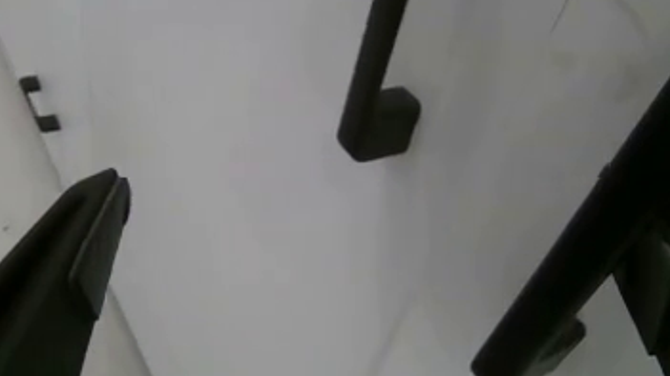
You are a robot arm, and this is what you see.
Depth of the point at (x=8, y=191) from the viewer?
888 mm
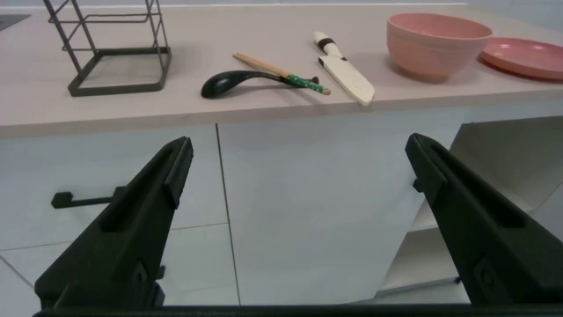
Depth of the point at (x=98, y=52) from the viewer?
493 mm
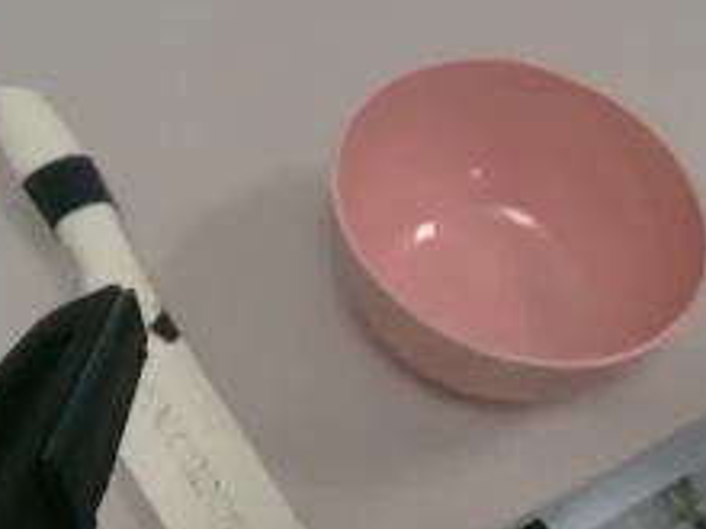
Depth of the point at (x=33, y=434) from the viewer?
107 mm
